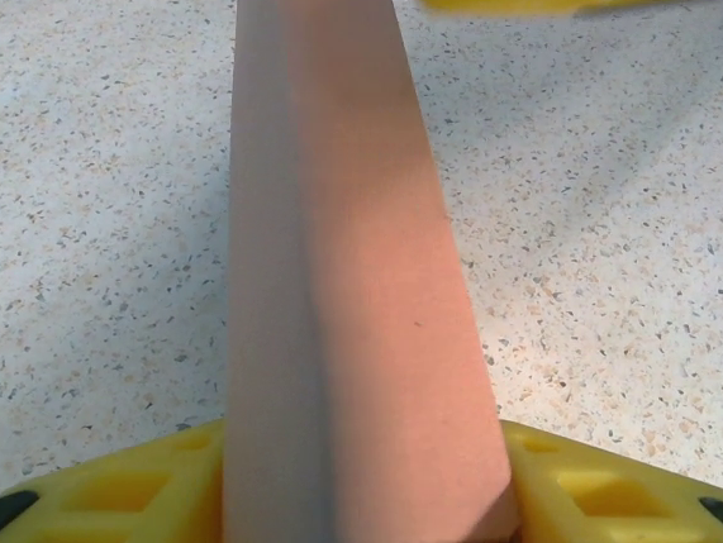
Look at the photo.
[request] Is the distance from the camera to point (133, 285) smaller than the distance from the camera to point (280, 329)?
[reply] no
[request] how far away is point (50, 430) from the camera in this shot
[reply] The picture puts point (50, 430) at a depth of 6.8 inches.
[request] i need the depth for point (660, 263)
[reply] The camera sees point (660, 263) at a depth of 8.3 inches.
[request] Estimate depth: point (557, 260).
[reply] The distance from the camera to point (557, 260) is 8.3 inches.
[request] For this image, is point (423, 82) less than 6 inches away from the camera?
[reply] no
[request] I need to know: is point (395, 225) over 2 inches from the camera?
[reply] yes
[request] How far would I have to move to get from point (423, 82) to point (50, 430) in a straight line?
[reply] Point (423, 82) and point (50, 430) sit about 9.4 inches from each other.
